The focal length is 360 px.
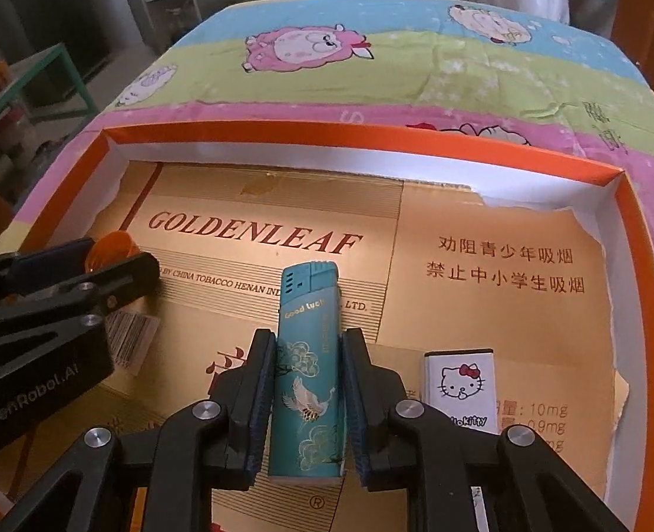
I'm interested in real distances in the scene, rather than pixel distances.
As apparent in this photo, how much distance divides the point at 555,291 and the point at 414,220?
0.236 feet

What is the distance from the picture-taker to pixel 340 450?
0.331ft

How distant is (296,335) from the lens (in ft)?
0.403

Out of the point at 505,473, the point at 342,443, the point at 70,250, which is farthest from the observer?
the point at 70,250

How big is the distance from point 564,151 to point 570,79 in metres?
0.116

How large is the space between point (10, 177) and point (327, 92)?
181.6 centimetres

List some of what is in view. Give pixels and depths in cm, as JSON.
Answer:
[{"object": "white Hello Kitty lighter", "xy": [461, 387], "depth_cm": 10.8}, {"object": "teal lighter", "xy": [307, 373], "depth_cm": 11.4}]

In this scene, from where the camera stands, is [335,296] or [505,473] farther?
[335,296]

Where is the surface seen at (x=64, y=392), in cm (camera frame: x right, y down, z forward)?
(-7.0, 3.5, 7.5)

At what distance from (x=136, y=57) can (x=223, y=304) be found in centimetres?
256.4

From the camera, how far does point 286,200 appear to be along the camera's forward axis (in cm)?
17.7

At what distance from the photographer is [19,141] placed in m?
1.291

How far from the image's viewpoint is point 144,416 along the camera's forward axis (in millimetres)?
126

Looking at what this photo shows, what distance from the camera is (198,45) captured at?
1.069 ft

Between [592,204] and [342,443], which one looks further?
[592,204]

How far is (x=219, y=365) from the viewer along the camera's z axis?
13.5cm

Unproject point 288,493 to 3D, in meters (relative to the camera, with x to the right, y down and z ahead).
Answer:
(-0.012, 0.079, 0.108)

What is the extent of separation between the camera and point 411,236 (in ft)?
0.517
